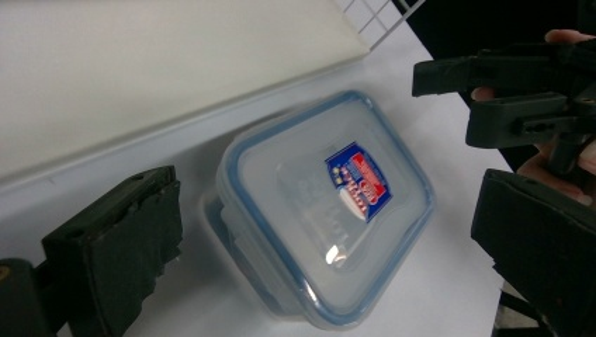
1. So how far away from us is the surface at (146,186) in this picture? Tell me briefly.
Looks like 76 mm.
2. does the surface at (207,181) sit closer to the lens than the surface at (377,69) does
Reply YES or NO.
YES.
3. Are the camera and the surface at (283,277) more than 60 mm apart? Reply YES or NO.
YES.
